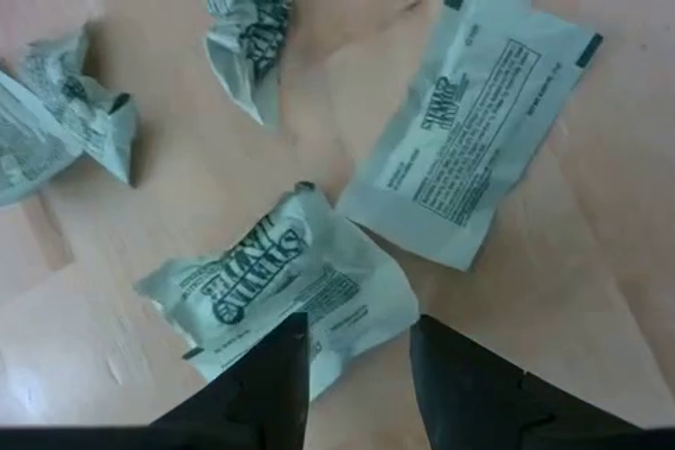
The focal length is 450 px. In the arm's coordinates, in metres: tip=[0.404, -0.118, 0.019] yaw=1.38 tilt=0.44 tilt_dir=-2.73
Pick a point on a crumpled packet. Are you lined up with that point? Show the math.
Crumpled packet: at (274, 279)
Where the gripper would land: (363, 332)
Error right in the image: about -0.022 m
Error up in the image: about 0.013 m
Image right, in the arm's axes = (cos(yaw), sin(yaw)) = (cos(1.38), sin(1.38)) = (0.190, 0.982)
Image up, in the arm's axes = (-sin(yaw), cos(yaw)) = (-0.982, 0.190)
Move = error right * image right + error up * image up = -0.022 * (0.190, 0.982) + 0.013 * (-0.982, 0.190) = (-0.017, -0.019) m
Goal = tip + move = (0.404, -0.118) + (-0.017, -0.019) = (0.387, -0.137) m
Length of the move = sqrt((-0.017)^2 + (-0.019)^2) = 0.025 m
Lined up (within 0.02 m)? 0.025 >= 0.02, so no
